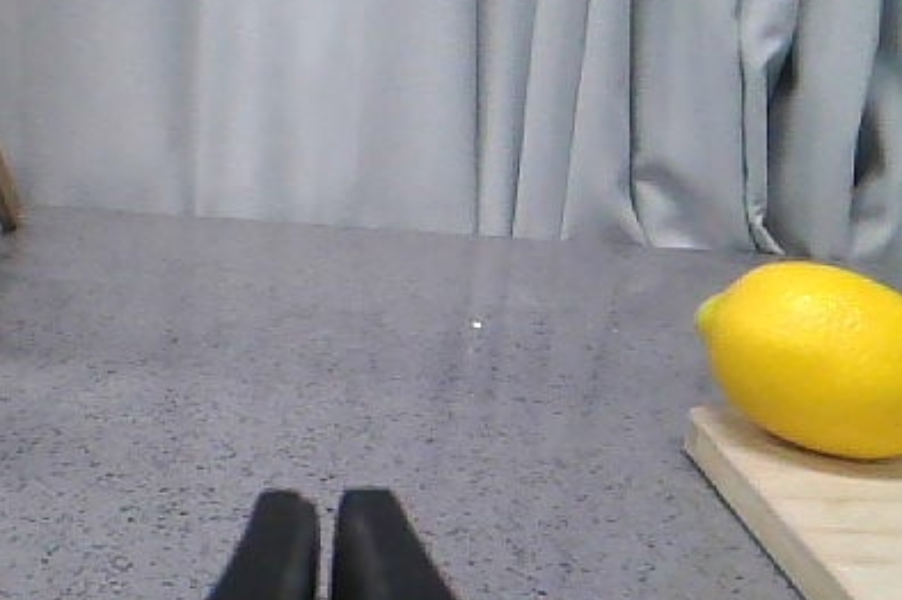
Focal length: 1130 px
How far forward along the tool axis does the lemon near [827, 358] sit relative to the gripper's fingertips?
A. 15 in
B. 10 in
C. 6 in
B
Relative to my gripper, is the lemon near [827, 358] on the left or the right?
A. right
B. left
A
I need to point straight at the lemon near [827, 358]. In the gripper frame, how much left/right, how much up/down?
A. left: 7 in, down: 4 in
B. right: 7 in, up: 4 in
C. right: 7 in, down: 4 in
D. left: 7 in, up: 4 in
C
